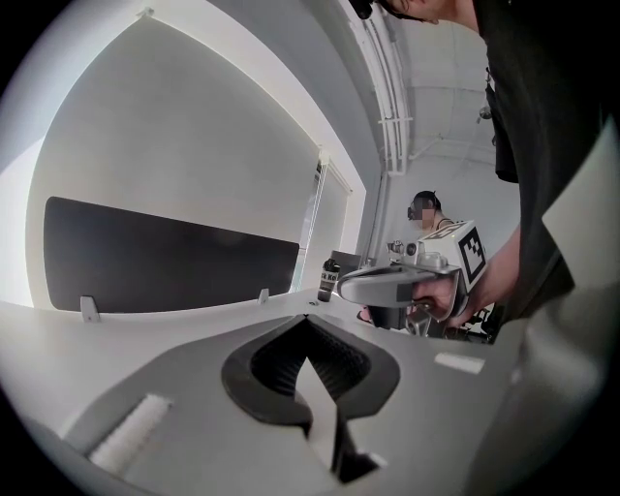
1. How far is the point at (372,251) from where the picture was taken in meters?
2.64
2. For this image, determine the depth of the point at (201,289). Answer in meters.
0.34
3. Distance to the point at (387,219) exceeds distance to the point at (274,275) by how much in meters?
2.31
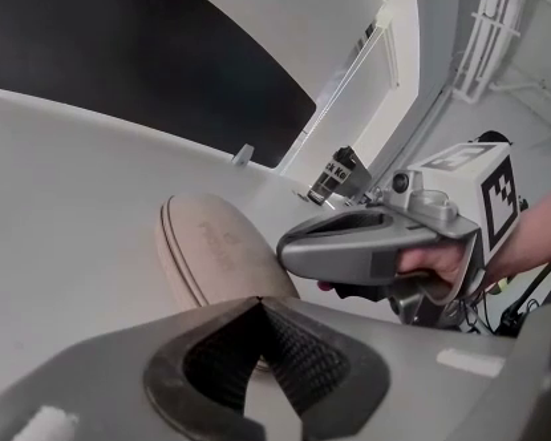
4. How far is the point at (128,262) from where the picture was taken in meters?
0.13
5. For this image, determine the depth of the point at (246,185). Answer in meters.
0.42
6. Distance to the point at (437,125) exceeds distance to the point at (368,48) by how much in meters?
1.40
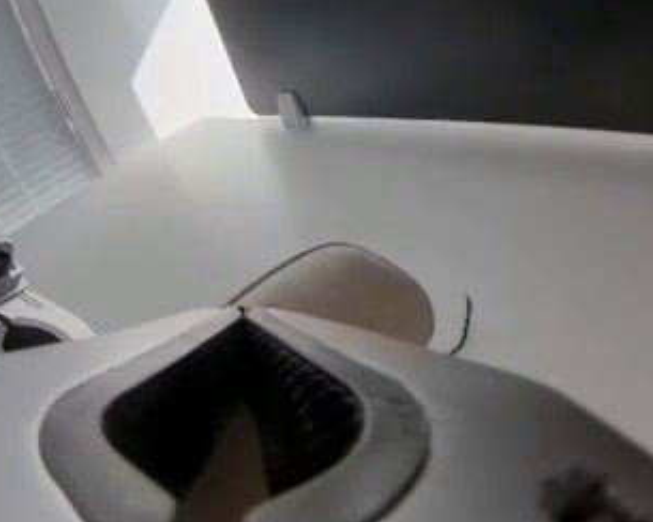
7. How far is the point at (287,33) from where the picture was taken in meters?
0.34
8. For this image, determine the depth of the point at (311,152). Answer in meters.
0.39
9. Distance to the point at (9,212) exceeds distance to the point at (155,215) by how much in meters?
0.07
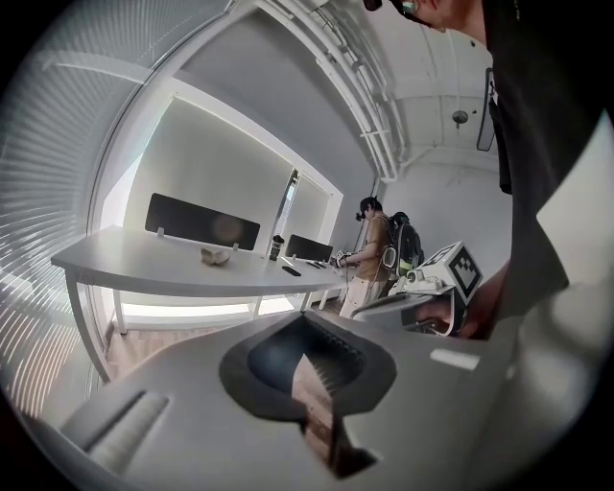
10. How far is the point at (277,298) from where the picture was taken in meters?
1.94
11. For this image, determine the depth of the point at (261,119). Answer in meters.
0.97
